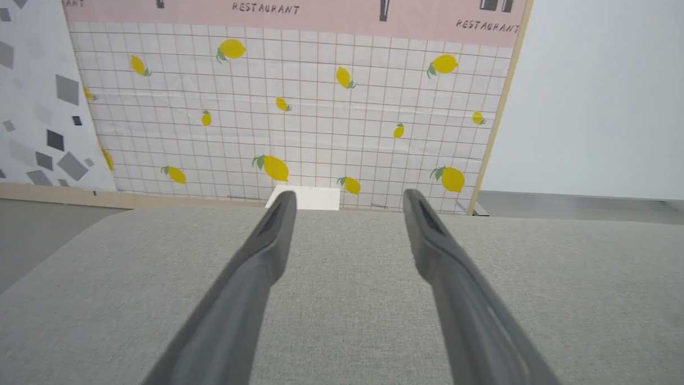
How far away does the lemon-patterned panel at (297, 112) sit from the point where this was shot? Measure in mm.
813 mm
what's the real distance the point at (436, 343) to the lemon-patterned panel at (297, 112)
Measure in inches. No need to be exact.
29 in
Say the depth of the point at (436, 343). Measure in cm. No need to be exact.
22 cm
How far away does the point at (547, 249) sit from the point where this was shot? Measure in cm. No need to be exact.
34 cm
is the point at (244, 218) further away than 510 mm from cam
no
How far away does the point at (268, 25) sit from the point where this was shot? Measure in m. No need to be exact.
0.70 m
